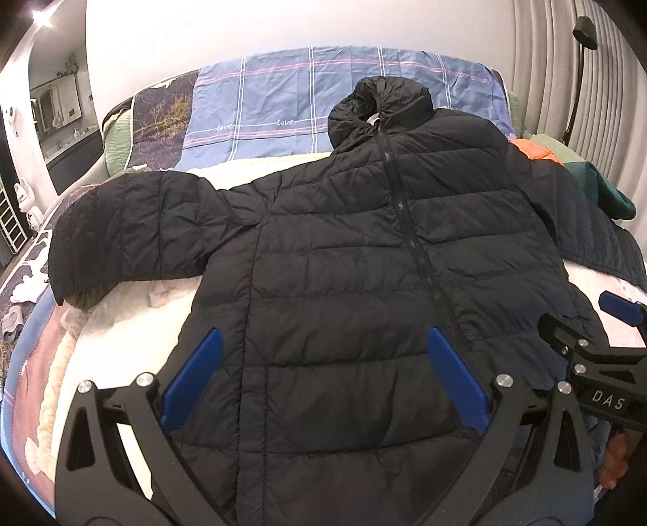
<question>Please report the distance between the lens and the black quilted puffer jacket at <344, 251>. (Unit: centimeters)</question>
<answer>26.9 centimeters</answer>
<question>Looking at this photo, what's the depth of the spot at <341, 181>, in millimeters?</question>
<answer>336 millimeters</answer>
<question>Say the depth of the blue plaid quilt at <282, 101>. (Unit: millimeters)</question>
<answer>854 millimeters</answer>
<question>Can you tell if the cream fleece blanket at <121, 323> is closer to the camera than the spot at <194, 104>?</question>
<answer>yep</answer>
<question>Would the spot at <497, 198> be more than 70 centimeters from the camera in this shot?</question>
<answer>nope</answer>
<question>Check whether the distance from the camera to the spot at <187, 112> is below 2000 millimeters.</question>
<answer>yep</answer>
